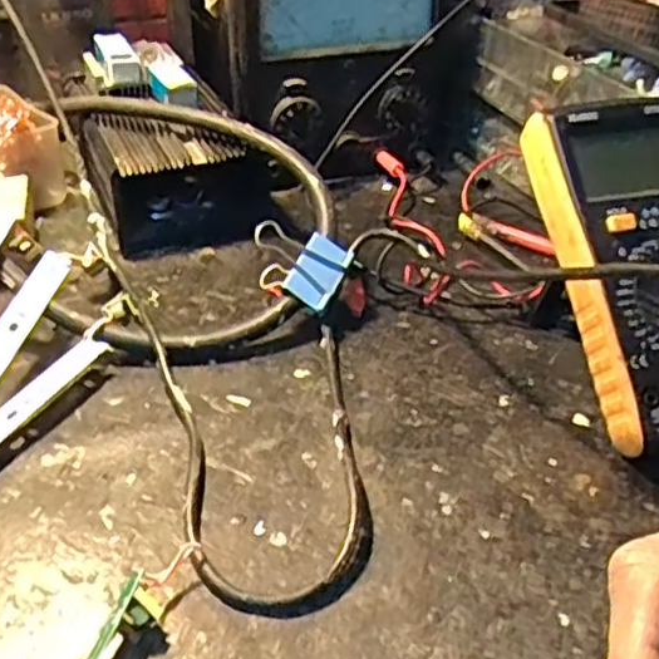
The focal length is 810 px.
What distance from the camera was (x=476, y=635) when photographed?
0.970 feet

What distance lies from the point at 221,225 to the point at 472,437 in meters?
0.255

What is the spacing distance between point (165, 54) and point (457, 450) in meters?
0.400

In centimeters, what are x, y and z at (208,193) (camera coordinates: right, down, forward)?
(-8.8, -9.9, 58.0)

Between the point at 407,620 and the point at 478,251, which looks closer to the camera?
the point at 407,620

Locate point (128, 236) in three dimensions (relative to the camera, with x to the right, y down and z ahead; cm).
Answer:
(-13.0, -6.0, 51.5)

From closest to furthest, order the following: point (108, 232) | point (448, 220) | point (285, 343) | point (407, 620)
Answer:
point (407, 620) < point (285, 343) < point (108, 232) < point (448, 220)

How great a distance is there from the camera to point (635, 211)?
1.244 feet

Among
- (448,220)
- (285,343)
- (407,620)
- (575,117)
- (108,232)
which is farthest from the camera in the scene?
(448,220)

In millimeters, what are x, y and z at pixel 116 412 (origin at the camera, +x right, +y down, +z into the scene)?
(-103, 40, 389)

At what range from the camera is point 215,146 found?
51.9cm

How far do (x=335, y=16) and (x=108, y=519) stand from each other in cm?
39.0

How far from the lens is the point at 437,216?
22.55 inches

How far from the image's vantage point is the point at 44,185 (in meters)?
0.556

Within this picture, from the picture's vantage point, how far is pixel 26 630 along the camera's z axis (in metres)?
0.285

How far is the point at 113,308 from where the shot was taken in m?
0.430

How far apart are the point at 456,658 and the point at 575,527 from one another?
3.29 inches

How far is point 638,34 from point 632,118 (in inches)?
14.71

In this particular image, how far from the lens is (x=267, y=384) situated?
0.410 m

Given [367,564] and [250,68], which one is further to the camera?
[250,68]

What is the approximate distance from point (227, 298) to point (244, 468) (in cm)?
14.7

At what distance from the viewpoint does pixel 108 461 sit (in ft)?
1.179

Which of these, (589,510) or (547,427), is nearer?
(589,510)
